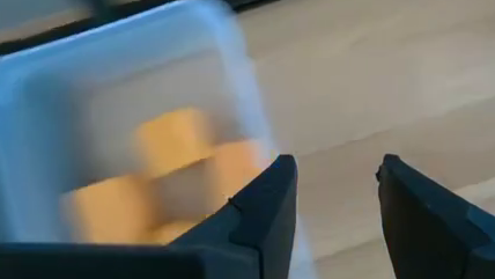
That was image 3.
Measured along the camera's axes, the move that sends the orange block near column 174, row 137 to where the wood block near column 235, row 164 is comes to 3 centimeters to the right, 2 centimeters down and 1 centimeter forward.
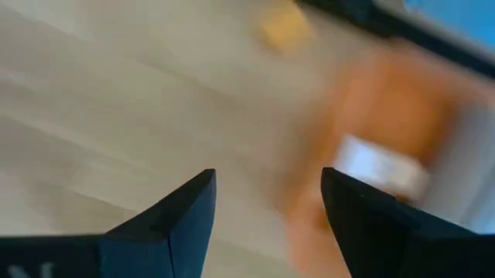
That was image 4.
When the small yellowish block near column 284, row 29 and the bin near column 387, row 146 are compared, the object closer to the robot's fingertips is the small yellowish block.
